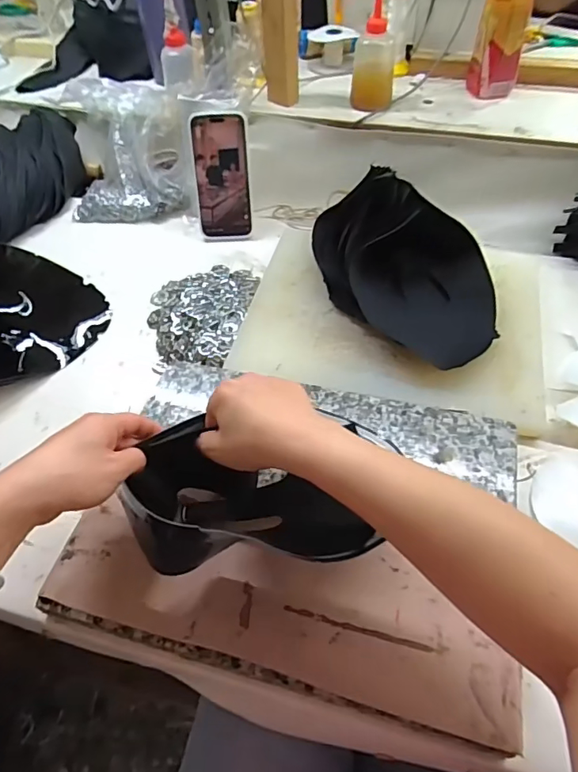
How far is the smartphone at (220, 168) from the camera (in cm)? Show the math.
Edges: (217, 113), (225, 239)
Real span across the view ≈ 18.1 cm
Apparent span = √((225 − 217)² + (239 − 113)²) = 126 px
Focal length ≈ 500 px
Depth = focal length × real span ÷ apparent span = 500 × 18.1 ÷ 126 = 71.8 cm
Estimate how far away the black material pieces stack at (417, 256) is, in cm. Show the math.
Edges: (325, 210), (494, 340)
Real span across the view ≈ 25.2 cm
Apparent span = √((494 − 325)² + (340 − 210)²) = 213 px
Depth = focal length × real span ÷ apparent span = 500 × 25.2 ÷ 213 = 59.2 cm
